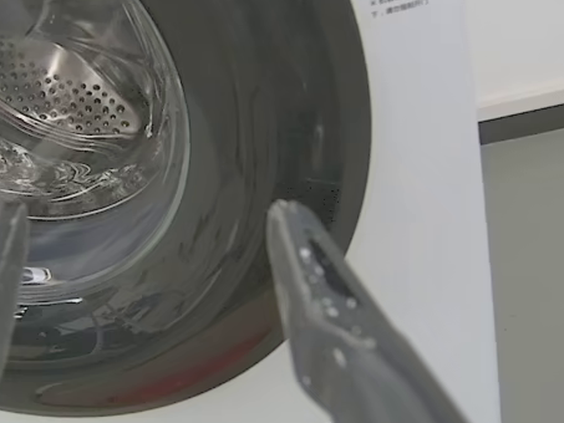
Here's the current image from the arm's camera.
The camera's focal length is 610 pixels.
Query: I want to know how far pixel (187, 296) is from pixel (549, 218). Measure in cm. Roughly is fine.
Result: 63
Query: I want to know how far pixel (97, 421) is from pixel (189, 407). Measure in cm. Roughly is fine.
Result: 9
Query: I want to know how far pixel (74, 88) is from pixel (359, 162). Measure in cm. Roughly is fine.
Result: 21
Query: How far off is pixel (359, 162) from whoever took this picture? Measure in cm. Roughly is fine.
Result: 33
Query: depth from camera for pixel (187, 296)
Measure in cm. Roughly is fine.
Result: 42
